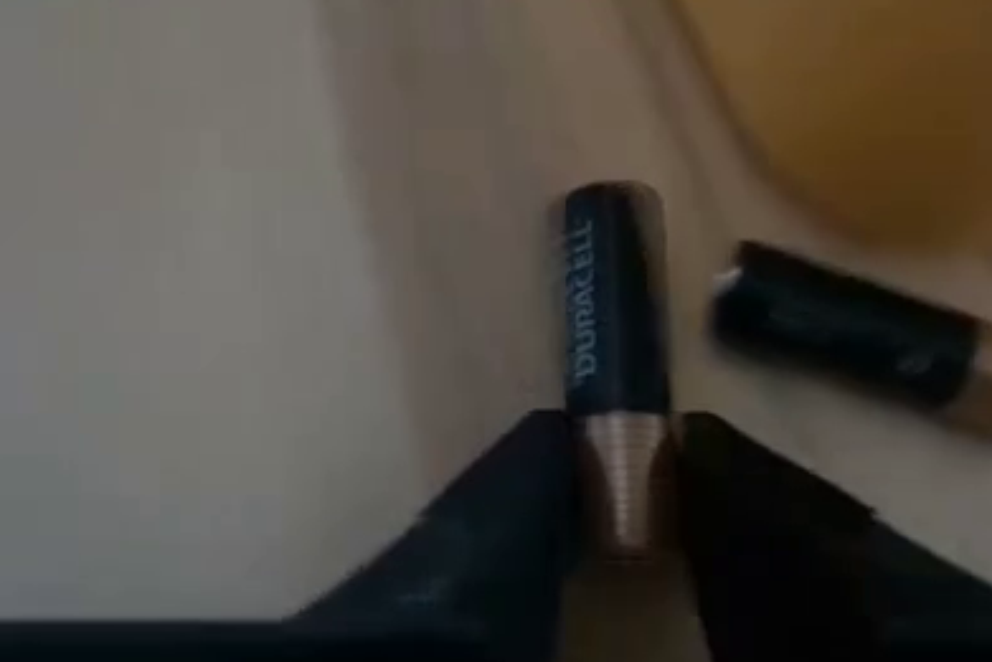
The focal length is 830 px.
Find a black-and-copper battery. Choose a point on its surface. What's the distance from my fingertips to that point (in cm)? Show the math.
Where the fingertips would meet: at (611, 448), depth: about 10.9 cm
Black-and-copper battery: at (797, 313), depth: about 10.1 cm
Forward = object depth - fingertip depth = 10.1 - 10.9 = -0.8 cm
Right of the fingertips: about 2.2 cm
Down from the fingertips: about -1.8 cm
Distance = sqrt(forward^2 + right^2 + down^2) = sqrt((-0.8)^2 + 2.2^2 + (-1.8)^2) = 3.0 cm
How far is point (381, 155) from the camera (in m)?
0.12
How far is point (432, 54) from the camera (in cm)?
12.1
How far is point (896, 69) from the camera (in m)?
0.10
